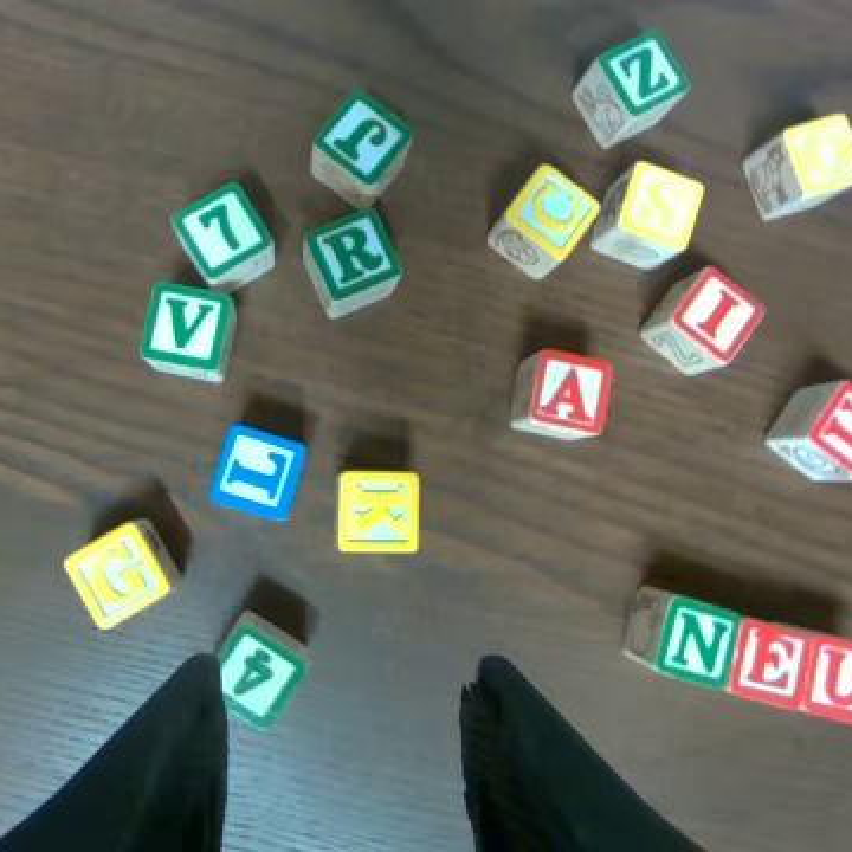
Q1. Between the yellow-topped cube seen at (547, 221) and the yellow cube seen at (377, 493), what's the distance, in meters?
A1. 0.127 meters

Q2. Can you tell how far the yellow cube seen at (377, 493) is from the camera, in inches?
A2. 11.4 inches

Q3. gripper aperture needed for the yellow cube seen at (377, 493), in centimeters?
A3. 3.0 centimeters

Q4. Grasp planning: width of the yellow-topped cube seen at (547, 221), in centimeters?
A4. 3.0 centimeters

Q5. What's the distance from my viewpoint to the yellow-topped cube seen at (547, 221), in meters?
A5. 0.303 meters

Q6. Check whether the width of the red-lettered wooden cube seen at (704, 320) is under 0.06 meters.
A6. yes

